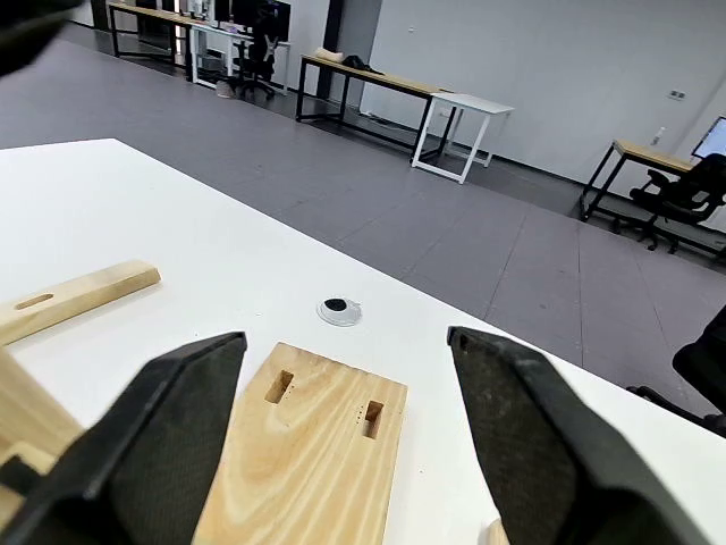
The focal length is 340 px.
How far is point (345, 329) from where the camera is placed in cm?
39.0

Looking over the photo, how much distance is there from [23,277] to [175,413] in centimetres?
43.4

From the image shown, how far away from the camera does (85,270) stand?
0.386 meters

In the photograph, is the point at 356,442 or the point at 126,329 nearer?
the point at 356,442

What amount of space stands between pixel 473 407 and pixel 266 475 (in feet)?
0.546

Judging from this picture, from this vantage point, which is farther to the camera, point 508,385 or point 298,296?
point 298,296

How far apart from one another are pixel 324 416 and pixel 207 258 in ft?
0.976

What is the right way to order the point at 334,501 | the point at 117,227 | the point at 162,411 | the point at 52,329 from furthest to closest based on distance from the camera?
the point at 117,227
the point at 52,329
the point at 334,501
the point at 162,411

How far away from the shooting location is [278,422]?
0.234m

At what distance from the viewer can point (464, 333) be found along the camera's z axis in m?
0.092

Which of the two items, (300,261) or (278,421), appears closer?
(278,421)

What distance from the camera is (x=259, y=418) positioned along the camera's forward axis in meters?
0.234

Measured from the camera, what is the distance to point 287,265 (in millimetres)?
465

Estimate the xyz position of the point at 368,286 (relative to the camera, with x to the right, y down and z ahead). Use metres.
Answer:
(0.012, -0.018, 0.460)

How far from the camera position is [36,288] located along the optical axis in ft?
1.144

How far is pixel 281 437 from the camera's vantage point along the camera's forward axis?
0.226m

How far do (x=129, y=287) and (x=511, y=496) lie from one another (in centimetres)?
41.2

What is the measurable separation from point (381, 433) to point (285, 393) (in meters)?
0.075

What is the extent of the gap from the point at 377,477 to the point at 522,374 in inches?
7.18

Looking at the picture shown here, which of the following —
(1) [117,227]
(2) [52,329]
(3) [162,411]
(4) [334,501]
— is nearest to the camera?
(3) [162,411]

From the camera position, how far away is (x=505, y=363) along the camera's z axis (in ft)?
0.230

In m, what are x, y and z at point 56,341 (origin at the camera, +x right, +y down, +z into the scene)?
(-0.272, 0.037, 0.309)

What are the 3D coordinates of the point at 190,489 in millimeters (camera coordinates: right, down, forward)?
(-33, 37, 68)
